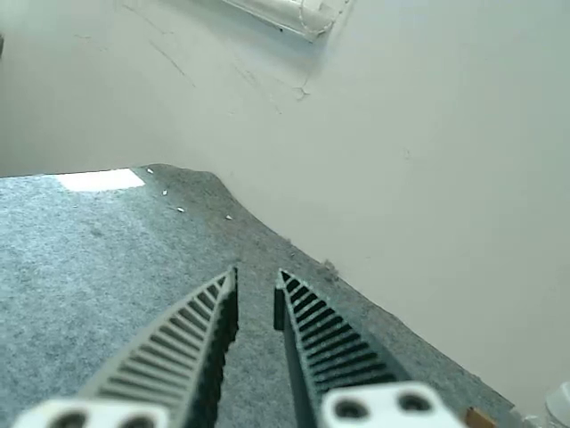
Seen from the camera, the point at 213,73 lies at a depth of 602 mm.
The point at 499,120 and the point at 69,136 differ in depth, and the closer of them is the point at 499,120.
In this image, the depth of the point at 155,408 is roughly 73 mm.
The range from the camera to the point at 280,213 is 578 mm.
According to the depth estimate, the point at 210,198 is 582 mm from the camera.
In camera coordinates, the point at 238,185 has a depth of 611 mm.
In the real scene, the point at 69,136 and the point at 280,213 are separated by 525 mm, point to point.
